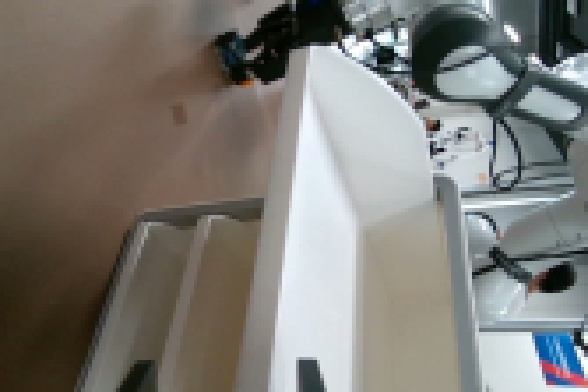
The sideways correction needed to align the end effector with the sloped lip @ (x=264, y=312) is 0.5 inches right.
